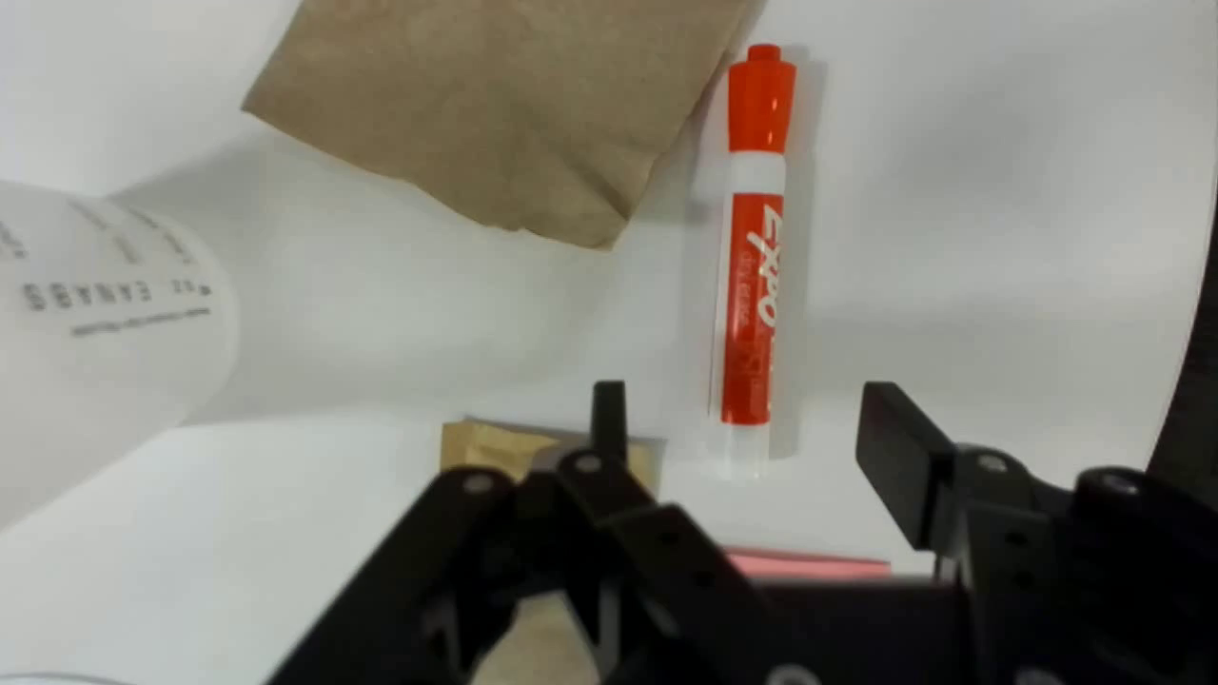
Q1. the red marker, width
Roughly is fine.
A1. 16 mm

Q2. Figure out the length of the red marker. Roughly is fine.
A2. 119 mm

